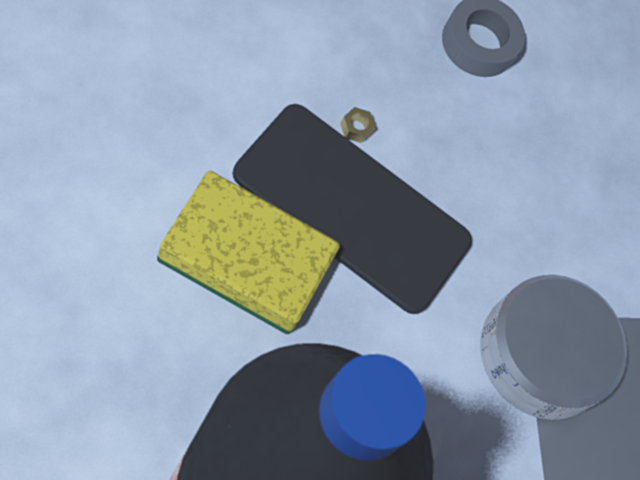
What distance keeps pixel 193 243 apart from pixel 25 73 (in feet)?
0.52

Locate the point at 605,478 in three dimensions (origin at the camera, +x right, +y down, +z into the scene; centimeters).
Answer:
(17.4, 14.5, 69.8)

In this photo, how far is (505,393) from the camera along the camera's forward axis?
2.275ft

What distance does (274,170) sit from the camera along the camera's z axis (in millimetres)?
719

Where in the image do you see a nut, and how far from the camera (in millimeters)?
(361, 118), 753 millimeters

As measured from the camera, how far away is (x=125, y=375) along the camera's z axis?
654 mm

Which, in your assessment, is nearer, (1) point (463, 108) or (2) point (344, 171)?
(2) point (344, 171)

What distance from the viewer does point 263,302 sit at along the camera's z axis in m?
0.67

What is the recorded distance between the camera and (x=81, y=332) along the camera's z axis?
65.8 cm

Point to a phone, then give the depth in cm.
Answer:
(355, 207), 72.2 cm

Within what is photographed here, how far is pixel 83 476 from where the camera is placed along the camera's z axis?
626 millimetres

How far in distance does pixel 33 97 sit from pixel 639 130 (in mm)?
416

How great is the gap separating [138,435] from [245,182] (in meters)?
0.17

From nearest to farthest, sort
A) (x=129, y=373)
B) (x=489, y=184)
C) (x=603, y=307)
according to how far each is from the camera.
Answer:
(x=129, y=373) → (x=603, y=307) → (x=489, y=184)

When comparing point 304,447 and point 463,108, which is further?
point 463,108

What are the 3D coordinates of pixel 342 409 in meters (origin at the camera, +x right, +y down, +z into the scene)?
(0.007, 0.051, 0.347)

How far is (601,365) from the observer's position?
0.69 meters

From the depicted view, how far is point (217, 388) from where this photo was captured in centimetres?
66.3

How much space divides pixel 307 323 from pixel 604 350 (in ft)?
0.59
